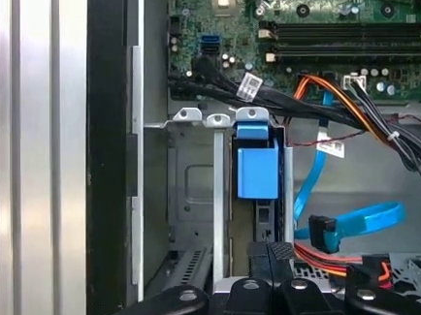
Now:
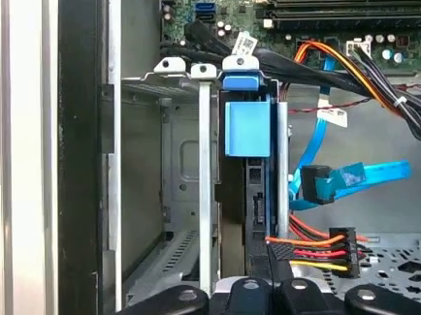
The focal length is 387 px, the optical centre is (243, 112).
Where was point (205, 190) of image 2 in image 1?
[218, 225]
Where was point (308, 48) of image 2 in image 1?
[308, 83]
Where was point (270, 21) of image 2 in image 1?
[272, 56]
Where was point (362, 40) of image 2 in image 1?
[358, 74]
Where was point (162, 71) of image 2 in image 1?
[180, 120]
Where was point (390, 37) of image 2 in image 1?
[384, 71]
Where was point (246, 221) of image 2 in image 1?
hidden
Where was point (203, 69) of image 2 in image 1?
[217, 118]
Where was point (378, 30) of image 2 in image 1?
[373, 64]
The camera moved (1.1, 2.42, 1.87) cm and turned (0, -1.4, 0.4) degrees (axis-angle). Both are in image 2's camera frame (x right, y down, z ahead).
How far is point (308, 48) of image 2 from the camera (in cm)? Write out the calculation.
Same point in image 1: (308, 83)
Lens distortion: small
With the camera's turn undone = (308, 83) rotated by (0, 1.4, -0.4) degrees = (318, 82)
Shift in y = 82 − 48 = 34 px
Pixels from centre = 82 − 112 = -30 px
Depth = (focal length × move down − pixels from centre × move ahead) ÷ shift = (387 × 2.42 − (-30) × 1.87) ÷ 34 = (936.54 − (-56.1)) ÷ 34 = 992.64 ÷ 34 = 29.2 cm
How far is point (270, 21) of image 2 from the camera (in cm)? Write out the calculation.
Same point in image 1: (272, 56)
Lens distortion: small
With the camera's turn undone = (272, 56) rotated by (0, 1.4, -0.4) degrees = (281, 56)
Shift in y = 56 − 21 = 35 px
Pixels from centre = 56 − 112 = -56 px
Depth = (focal length × move down − pixels from centre × move ahead) ÷ shift = (387 × 2.42 − (-56) × 1.87) ÷ 35 = (936.54 − (-104.72)) ÷ 35 = 1041.26 ÷ 35 = 29.8 cm
